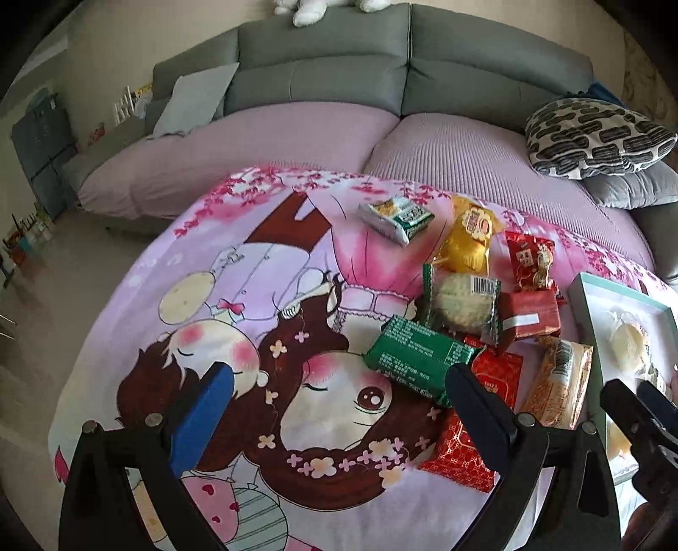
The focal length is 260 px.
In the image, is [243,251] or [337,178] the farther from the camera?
[337,178]

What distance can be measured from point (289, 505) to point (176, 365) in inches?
5.78

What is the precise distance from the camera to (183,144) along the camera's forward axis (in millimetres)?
651

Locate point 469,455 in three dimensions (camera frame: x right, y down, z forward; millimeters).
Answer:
(89, 112, 135)

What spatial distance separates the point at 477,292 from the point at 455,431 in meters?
0.116

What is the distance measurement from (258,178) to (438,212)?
27.8 cm

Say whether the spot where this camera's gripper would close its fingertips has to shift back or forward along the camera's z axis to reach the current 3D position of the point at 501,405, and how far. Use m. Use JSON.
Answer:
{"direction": "back", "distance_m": 0.058}

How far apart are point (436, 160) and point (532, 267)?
294 millimetres

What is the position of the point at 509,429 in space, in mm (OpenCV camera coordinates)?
(54, 44, 60)

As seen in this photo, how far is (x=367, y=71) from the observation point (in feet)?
2.205

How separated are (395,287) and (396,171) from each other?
0.276m

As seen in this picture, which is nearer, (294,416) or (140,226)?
(294,416)

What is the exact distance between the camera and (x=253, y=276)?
9.45 inches

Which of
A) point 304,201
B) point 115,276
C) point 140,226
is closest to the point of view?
point 304,201

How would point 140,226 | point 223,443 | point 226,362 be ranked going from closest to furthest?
point 223,443 < point 226,362 < point 140,226

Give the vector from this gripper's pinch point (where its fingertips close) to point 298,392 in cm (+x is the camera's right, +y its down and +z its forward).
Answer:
(-3.0, 4.1, 5.5)

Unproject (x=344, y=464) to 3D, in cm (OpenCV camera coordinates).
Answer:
(0.5, 11.8, 15.0)

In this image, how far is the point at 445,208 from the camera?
306 mm

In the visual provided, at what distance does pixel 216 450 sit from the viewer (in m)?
0.153

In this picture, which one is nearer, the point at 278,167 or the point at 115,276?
the point at 278,167

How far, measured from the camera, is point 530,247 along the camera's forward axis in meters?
0.208

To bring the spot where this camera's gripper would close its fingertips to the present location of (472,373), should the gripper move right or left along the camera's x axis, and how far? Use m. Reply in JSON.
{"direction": "right", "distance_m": 0.056}

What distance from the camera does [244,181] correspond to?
371 mm

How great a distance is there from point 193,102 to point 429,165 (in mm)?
1073

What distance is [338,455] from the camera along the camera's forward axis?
154mm

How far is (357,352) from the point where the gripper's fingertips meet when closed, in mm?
75

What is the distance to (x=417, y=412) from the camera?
0.170 metres
